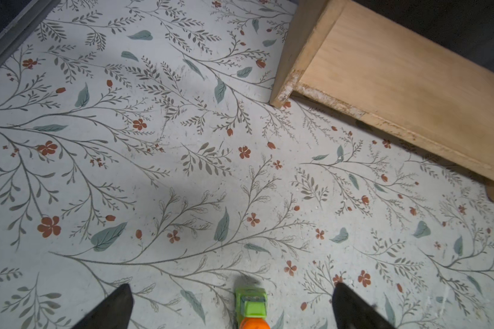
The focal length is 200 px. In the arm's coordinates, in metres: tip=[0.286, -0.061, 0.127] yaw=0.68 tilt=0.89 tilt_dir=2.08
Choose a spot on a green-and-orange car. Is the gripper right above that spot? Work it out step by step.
Green-and-orange car: at (252, 320)
Going straight down, the gripper lands at: (205, 284)
Error right in the picture ≈ 0.037 m
Error up in the picture ≈ -0.025 m
Picture right, in the arm's axes = (cos(yaw), sin(yaw)) = (cos(0.68), sin(0.68)) = (0.778, 0.629)
Picture up, in the arm's axes = (-sin(yaw), cos(yaw)) = (-0.629, 0.778)
Move = error right * picture right + error up * picture up = 0.037 * (0.778, 0.629) + (-0.025) * (-0.629, 0.778) = (0.045, 0.004) m
New position = tip + move = (0.286, -0.061) + (0.045, 0.004) = (0.331, -0.057) m
Distance to move = sqrt(0.045^2 + 0.004^2) = 0.045 m
Lined up (within 0.02 m)? 0.045 >= 0.02, so no
